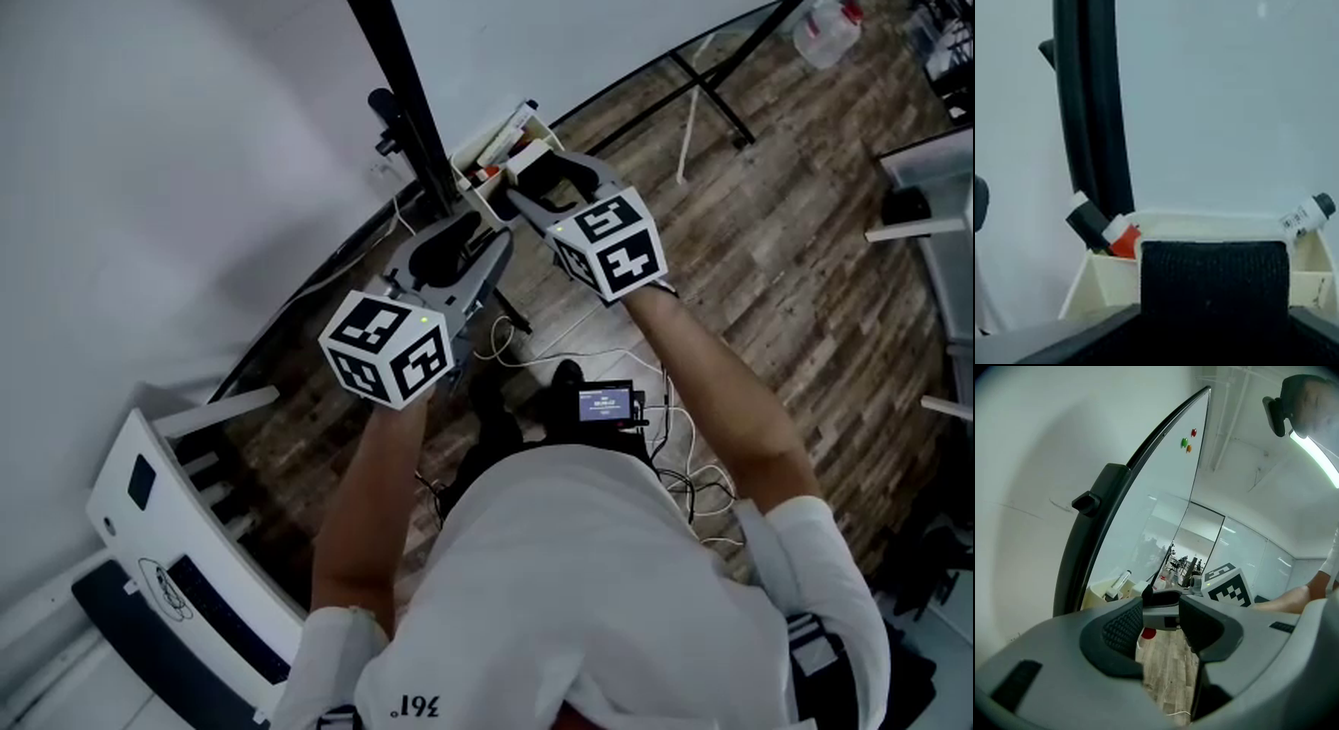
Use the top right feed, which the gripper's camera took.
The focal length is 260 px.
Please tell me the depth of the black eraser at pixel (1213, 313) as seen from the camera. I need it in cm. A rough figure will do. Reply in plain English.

Along the camera's viewing axis, the black eraser at pixel (1213, 313) is 8 centimetres out.

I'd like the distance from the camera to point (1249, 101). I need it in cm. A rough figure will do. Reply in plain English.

Seen from the camera, point (1249, 101) lies at a depth of 13 centimetres.

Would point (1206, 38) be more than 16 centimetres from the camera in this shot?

No.

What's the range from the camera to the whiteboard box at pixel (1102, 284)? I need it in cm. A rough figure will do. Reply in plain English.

The distance between the lens and the whiteboard box at pixel (1102, 284) is 13 centimetres.

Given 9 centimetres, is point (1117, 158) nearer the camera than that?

No.

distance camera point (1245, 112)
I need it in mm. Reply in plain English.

In this image, the depth of point (1245, 112) is roughly 130 millimetres.

